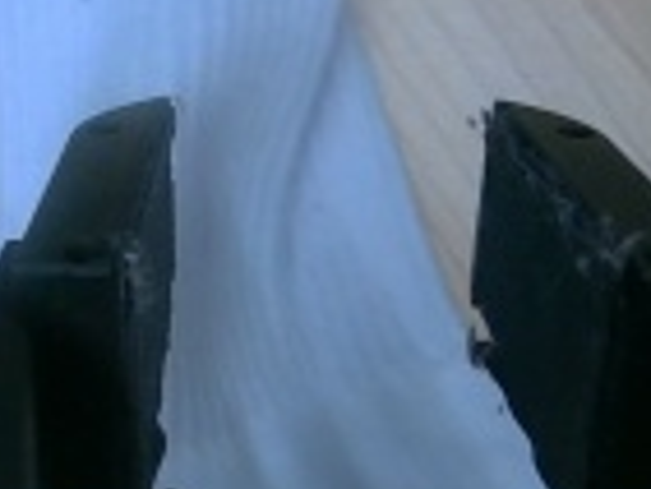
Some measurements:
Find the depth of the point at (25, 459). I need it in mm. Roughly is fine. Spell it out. sixty millimetres
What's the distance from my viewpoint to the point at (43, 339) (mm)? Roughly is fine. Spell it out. seventy-three millimetres
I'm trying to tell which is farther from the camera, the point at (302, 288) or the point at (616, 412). the point at (302, 288)
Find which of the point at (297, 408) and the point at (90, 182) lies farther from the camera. the point at (297, 408)
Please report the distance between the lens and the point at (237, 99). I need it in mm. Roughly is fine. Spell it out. one hundred seventy-two millimetres
